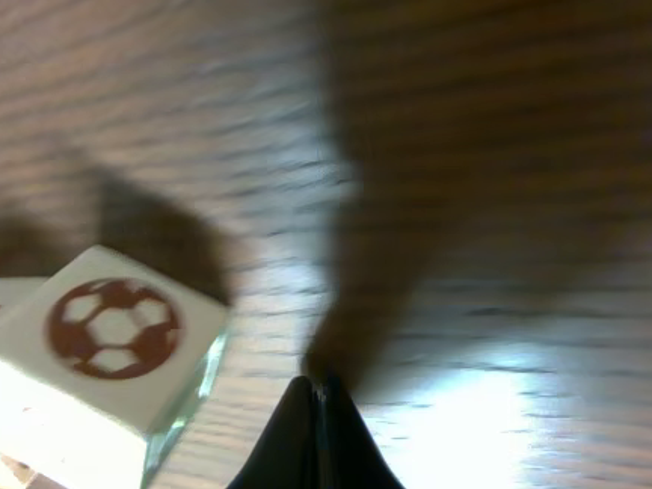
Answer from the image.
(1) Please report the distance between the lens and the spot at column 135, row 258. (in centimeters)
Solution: About 9.5 centimeters.
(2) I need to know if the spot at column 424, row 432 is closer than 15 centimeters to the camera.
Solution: Yes.
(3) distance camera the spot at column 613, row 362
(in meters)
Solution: About 0.076 meters.
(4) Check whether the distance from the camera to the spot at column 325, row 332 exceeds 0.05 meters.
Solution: Yes.
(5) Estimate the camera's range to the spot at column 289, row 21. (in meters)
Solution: About 0.063 meters.
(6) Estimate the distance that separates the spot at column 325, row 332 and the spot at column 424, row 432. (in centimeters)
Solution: About 2.9 centimeters.
